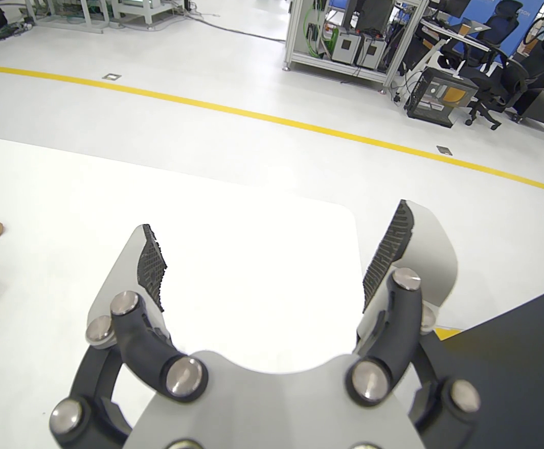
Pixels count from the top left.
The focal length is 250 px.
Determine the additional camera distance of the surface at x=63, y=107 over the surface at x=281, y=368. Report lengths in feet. Just about 4.7 feet.
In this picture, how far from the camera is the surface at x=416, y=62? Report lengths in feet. It's 7.6 feet away.
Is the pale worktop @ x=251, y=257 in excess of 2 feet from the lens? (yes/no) No
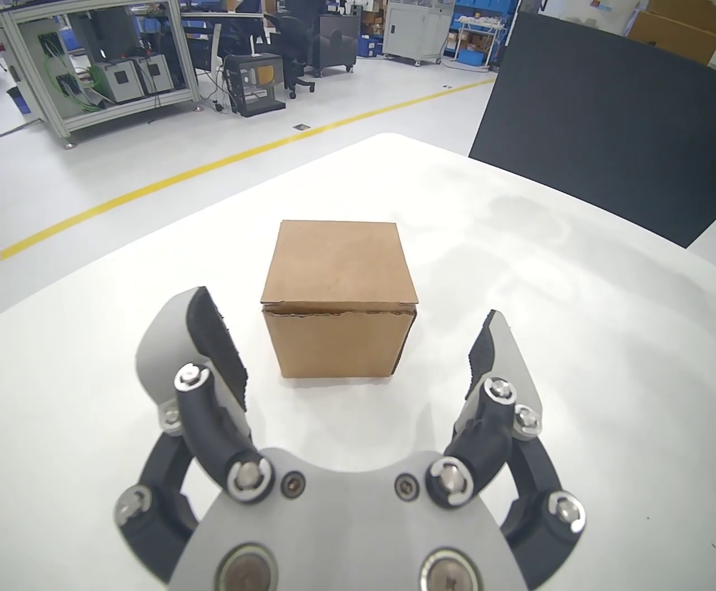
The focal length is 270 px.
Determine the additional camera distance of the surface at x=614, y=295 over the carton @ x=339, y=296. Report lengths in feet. Just about 0.4 feet.
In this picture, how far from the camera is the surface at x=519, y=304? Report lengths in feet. It's 0.8 feet away.
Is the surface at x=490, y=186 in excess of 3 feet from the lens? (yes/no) No
